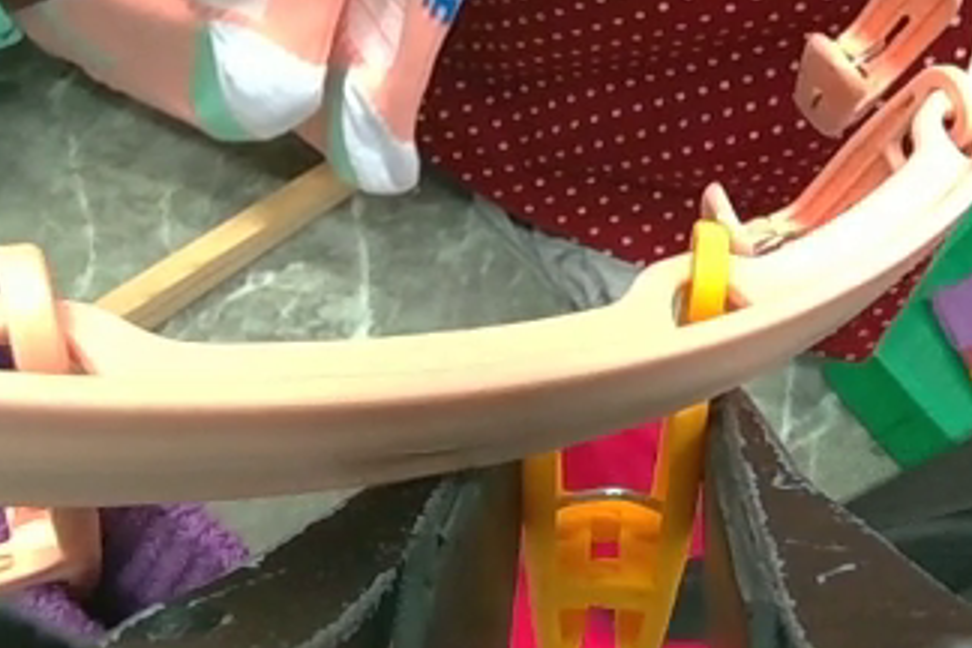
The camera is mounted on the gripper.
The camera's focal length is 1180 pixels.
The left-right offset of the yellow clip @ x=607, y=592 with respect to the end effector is 0.1 cm left.
